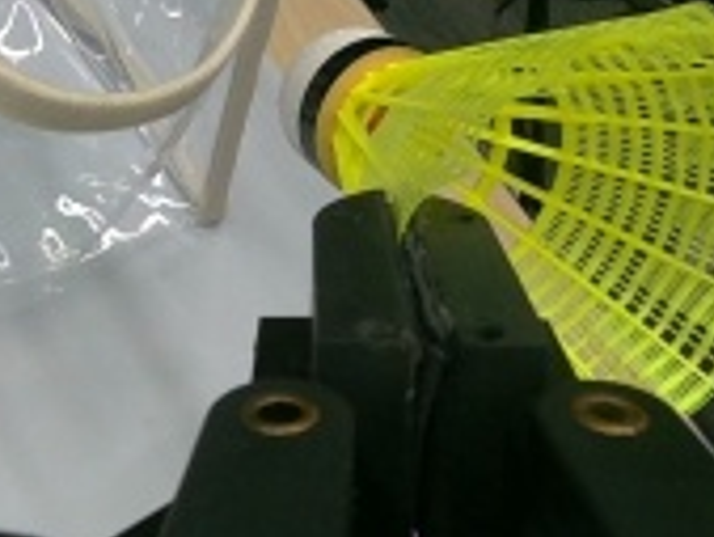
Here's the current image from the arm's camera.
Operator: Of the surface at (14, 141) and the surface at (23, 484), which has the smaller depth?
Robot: the surface at (23, 484)
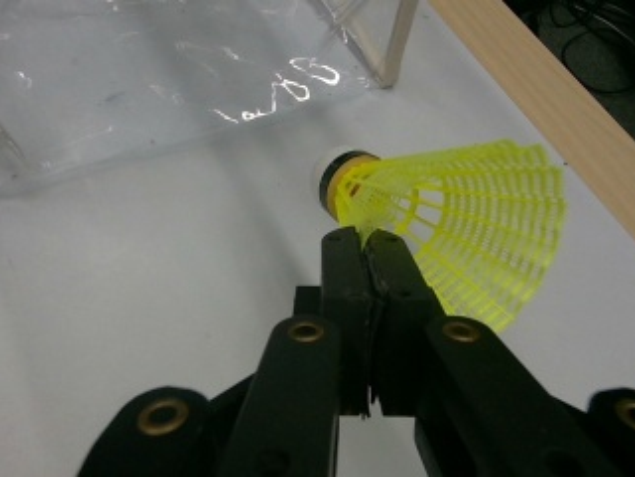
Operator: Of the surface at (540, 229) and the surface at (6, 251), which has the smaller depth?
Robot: the surface at (540, 229)
